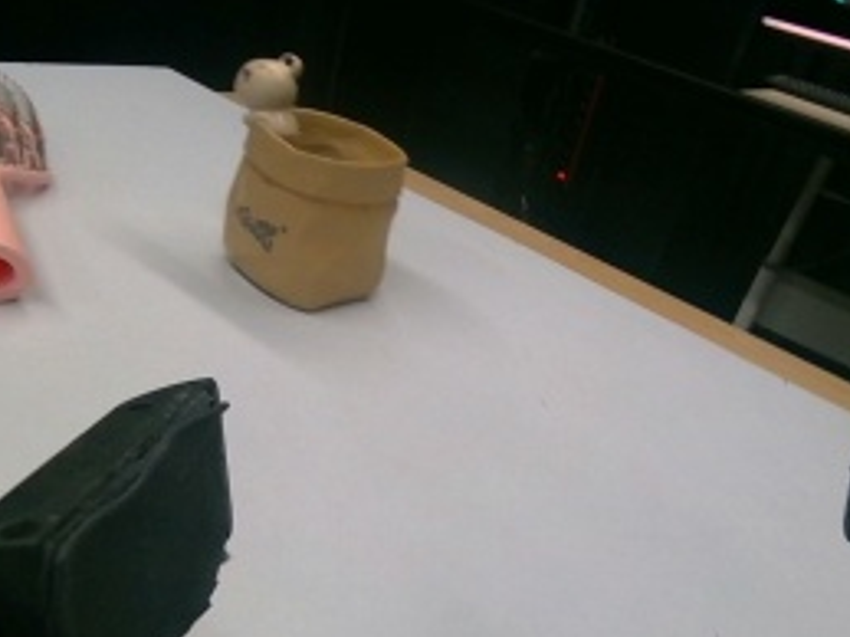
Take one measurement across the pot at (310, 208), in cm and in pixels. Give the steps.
Real span ≈ 8.1 cm
Opposite edges: (233, 178), (400, 187)
Span in the image = √((400 − 233)² + (187 − 178)²) = 167 px
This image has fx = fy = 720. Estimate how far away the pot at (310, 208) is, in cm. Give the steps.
Depth = focal length × real span / span in the image = 720 × 8.1 / 167 = 34.9 cm
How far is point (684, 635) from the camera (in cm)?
23.4
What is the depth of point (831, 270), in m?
1.650
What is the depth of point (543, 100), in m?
1.808
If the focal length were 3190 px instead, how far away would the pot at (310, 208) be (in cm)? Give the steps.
Depth = focal length × real span / span in the image = 3190 × 8.1 / 167 = 154.7 cm
